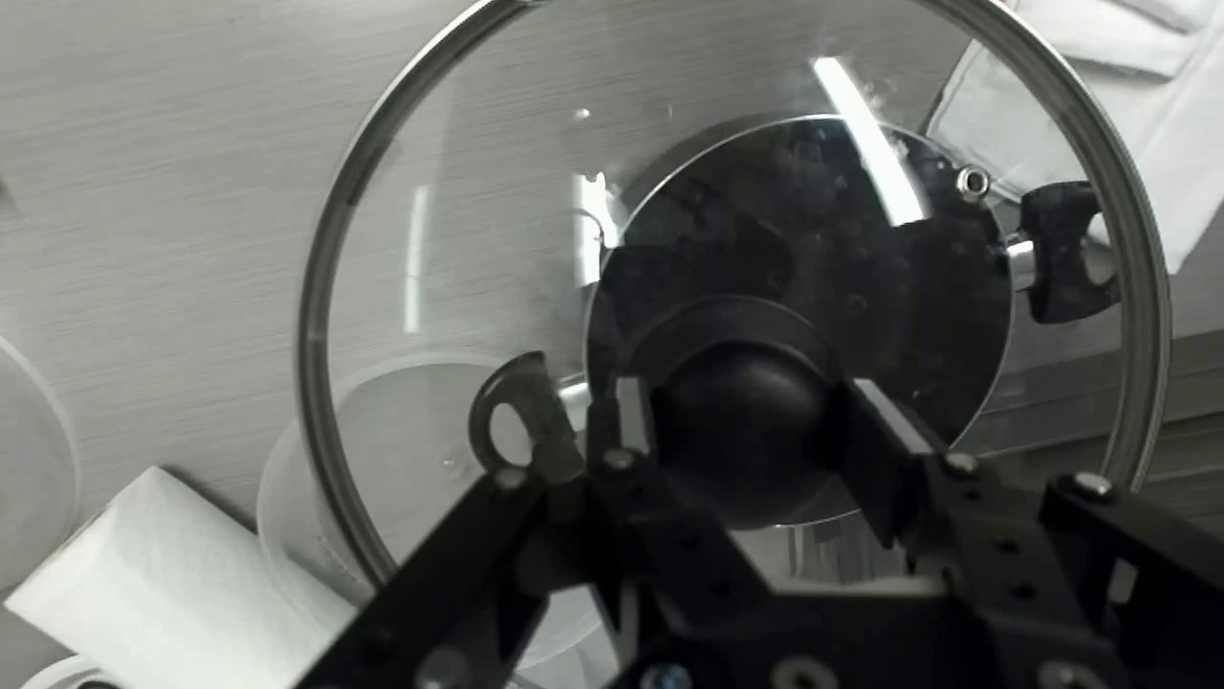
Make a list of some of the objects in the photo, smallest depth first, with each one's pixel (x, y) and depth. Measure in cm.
white cloth: [1108, 33]; 42.5 cm
white paper towel roll: [162, 588]; 44.2 cm

